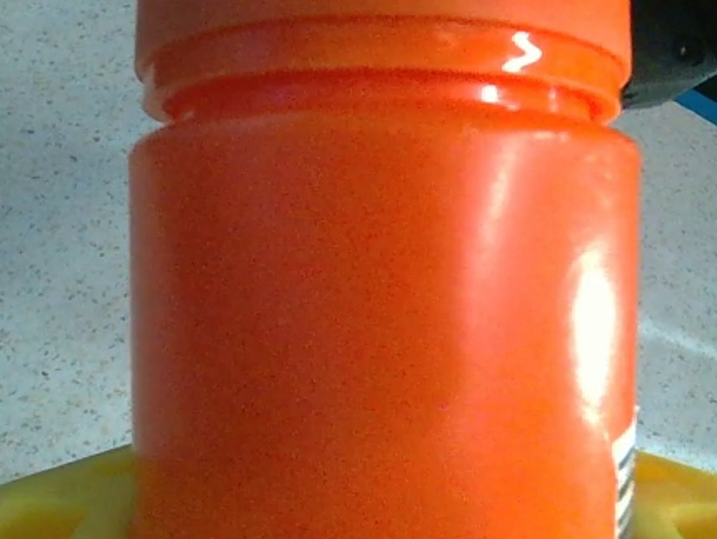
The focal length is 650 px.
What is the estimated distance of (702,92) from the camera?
2.073 feet

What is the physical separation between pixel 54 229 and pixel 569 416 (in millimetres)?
347

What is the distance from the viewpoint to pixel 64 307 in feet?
1.06

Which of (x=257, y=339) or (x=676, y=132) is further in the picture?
(x=676, y=132)

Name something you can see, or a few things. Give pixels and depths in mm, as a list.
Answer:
- orange pill bottle (386, 336): 50 mm

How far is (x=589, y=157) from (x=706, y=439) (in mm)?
386

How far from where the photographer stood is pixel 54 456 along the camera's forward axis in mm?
284

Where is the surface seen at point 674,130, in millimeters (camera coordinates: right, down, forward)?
(280, -122, 562)

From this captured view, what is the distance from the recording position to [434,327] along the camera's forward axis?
0.05 metres

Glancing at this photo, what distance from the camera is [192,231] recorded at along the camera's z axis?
0.05m

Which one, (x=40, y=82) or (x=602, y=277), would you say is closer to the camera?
(x=602, y=277)

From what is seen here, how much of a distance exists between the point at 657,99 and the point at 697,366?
345 millimetres

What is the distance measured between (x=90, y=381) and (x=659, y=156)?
464 mm

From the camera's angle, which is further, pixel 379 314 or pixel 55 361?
pixel 55 361

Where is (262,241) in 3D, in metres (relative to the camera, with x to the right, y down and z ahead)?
(-0.007, -0.002, 0.050)

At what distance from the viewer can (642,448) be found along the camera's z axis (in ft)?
1.19

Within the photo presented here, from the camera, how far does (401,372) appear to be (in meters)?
0.05

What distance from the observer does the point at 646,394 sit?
0.39 metres
